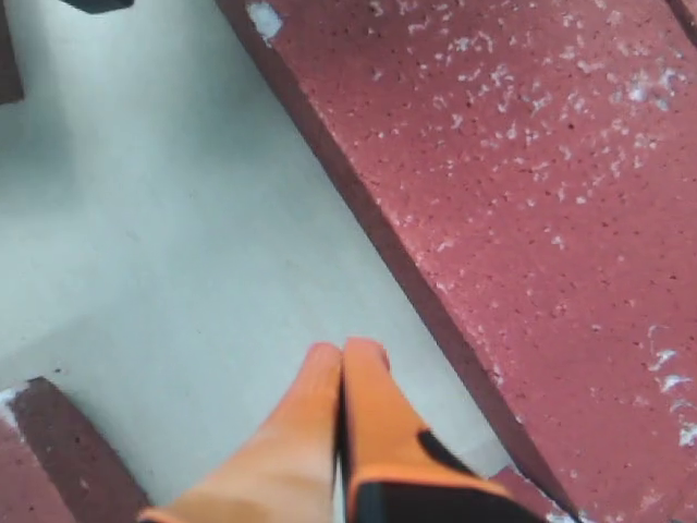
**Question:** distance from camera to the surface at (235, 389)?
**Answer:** approx. 20.2 cm

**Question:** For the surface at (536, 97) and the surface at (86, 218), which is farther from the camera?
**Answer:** the surface at (86, 218)

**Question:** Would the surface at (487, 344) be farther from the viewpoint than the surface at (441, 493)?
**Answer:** yes

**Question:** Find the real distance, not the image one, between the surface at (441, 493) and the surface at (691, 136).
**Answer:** approx. 16.3 cm

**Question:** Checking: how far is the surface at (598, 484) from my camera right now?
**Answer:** approx. 16.5 cm

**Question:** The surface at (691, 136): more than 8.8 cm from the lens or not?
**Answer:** yes

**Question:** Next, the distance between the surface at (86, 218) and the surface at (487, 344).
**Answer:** approx. 15.1 cm

